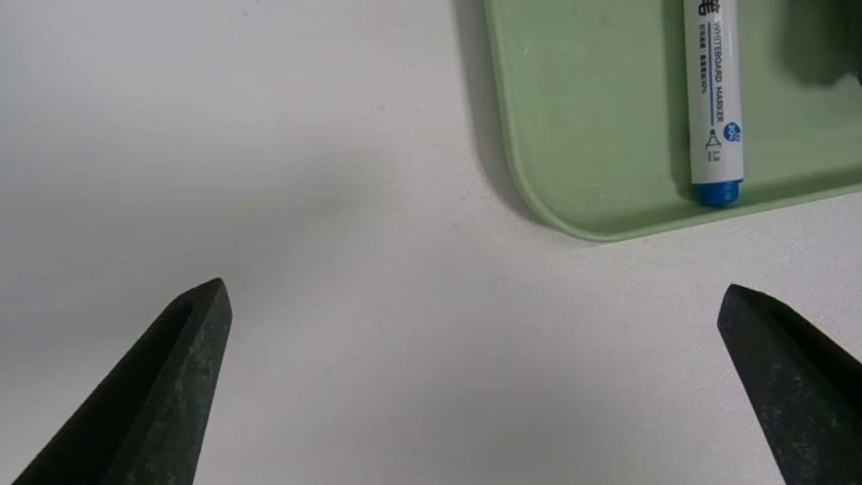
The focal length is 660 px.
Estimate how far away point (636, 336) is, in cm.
24.2
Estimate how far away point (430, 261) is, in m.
0.222
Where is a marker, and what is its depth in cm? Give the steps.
Location: (725, 135)
Endpoints: (688, 81), (739, 79)
Size in the image = √((739 - 688)² + (81 - 79)²) = 51 px
Physical size ≈ 1.6 cm
Depth = focal length · physical size / size in the image = 660 · 1.6 / 51 = 20.7 cm
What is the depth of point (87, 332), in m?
0.205
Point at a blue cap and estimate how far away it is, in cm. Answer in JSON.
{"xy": [716, 193], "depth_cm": 22.1}
